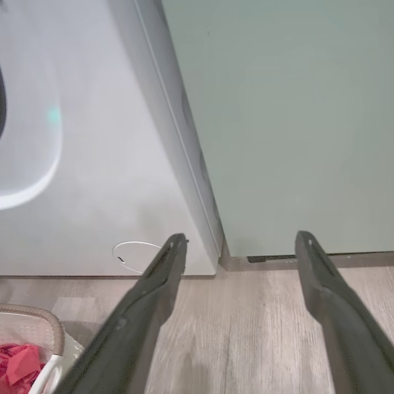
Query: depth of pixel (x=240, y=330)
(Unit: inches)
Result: about 16.9 inches
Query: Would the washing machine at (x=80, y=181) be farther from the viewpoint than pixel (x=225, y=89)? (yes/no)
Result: yes
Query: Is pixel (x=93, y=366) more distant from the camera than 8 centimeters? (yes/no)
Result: no
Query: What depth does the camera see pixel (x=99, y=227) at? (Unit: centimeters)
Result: about 41.4 centimeters
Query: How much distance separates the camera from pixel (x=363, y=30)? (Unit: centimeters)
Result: about 18.0 centimeters
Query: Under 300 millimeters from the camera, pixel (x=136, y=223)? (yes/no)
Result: no
